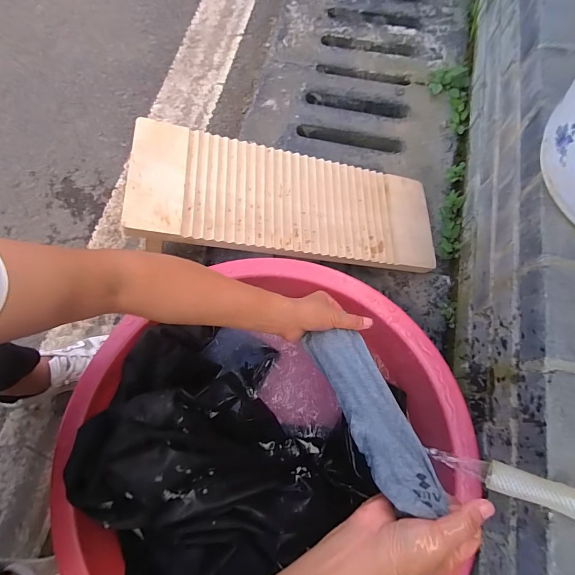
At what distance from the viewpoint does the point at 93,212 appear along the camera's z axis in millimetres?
748

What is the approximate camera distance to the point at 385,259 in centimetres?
63.9

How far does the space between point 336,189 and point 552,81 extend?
0.34 m

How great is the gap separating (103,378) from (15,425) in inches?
10.48

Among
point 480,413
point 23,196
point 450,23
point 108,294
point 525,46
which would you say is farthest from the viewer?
point 450,23

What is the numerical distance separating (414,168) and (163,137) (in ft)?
1.76

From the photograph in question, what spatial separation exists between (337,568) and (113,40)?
46.34 inches

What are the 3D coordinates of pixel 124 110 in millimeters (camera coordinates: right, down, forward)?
(-389, -421, 840)

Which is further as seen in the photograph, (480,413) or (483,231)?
(483,231)

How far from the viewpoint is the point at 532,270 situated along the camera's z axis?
1.405ft

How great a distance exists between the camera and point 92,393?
1.606ft

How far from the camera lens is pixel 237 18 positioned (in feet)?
3.09

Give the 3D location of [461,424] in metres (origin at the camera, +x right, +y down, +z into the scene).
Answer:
(0.227, 0.179, 0.462)

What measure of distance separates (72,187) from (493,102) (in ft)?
2.86

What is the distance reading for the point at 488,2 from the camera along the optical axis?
81.1 cm

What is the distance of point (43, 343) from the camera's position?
2.159 feet

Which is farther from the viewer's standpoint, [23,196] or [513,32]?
[23,196]

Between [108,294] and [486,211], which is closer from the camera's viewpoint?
[108,294]

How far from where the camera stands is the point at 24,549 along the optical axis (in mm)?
547

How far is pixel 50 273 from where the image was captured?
0.965ft

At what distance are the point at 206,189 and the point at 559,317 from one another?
1.642ft

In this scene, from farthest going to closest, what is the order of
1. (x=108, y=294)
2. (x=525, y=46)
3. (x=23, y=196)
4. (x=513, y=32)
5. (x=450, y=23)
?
(x=450, y=23) → (x=23, y=196) → (x=513, y=32) → (x=525, y=46) → (x=108, y=294)

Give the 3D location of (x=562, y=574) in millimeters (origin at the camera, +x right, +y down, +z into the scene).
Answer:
(241, 252, 310)
